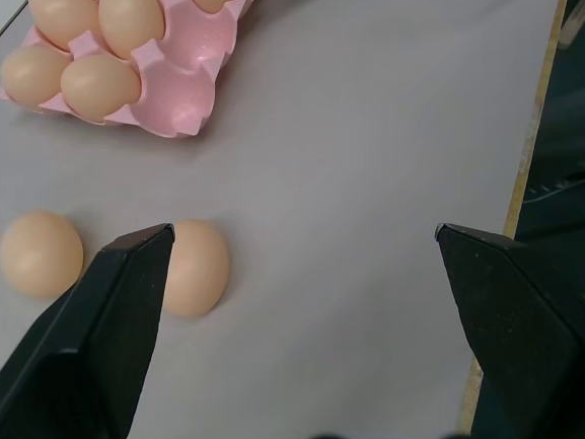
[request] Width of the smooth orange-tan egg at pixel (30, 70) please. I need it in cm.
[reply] 3.7 cm
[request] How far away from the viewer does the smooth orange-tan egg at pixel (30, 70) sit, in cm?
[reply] 23.2 cm
